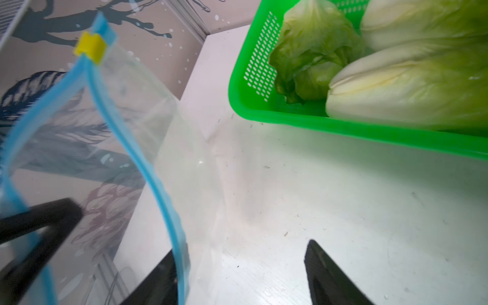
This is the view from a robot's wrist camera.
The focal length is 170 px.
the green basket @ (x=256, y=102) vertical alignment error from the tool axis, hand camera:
Up 2.1 cm
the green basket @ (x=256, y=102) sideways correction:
Right 1.9 cm
